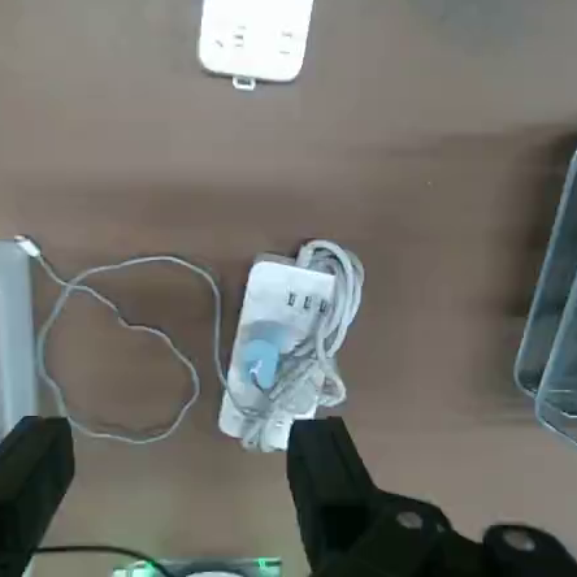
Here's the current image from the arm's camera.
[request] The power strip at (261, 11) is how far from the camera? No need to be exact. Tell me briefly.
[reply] Around 370 mm.
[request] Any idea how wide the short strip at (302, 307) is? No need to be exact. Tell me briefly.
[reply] Close to 90 mm.
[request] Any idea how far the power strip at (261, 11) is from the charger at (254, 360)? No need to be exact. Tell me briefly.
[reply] Estimated: 272 mm.
